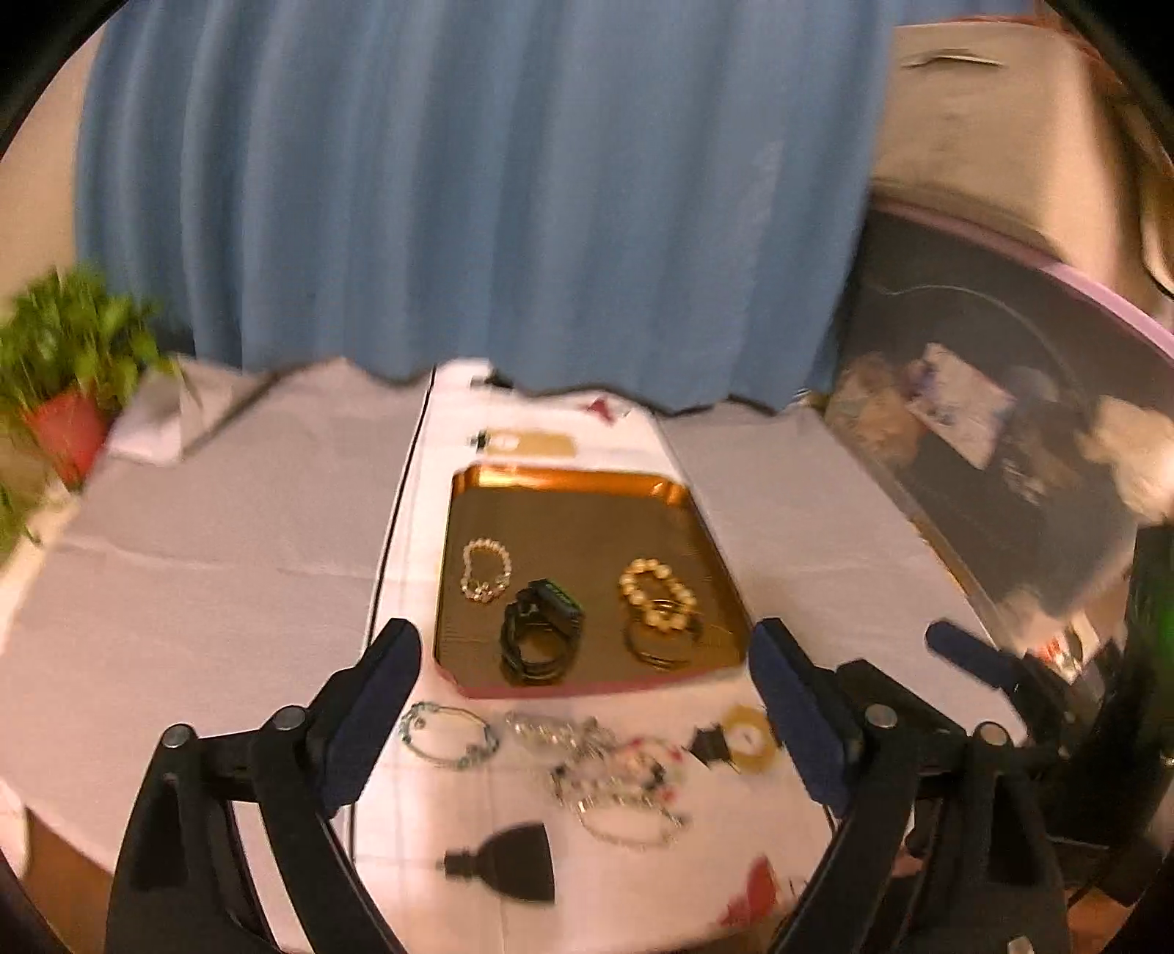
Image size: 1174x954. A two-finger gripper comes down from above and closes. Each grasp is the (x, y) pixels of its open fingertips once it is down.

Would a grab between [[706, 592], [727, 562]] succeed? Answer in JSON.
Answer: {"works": false, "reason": "off_balance"}

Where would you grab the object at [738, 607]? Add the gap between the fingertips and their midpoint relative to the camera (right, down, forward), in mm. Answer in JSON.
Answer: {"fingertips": [[686, 564], [738, 566]], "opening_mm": 56, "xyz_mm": [124, 64, 419]}

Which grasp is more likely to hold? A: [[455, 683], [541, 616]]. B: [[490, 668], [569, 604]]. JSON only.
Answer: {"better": "B", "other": "finger_hits_object"}

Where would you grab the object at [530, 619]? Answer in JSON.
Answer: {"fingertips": [[489, 631], [591, 644]]}

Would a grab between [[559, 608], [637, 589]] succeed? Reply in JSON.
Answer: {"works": false, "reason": "blocked"}

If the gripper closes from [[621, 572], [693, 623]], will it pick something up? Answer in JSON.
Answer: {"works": false, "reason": "finger_hits_object"}

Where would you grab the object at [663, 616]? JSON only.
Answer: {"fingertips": [[622, 616], [687, 579]]}

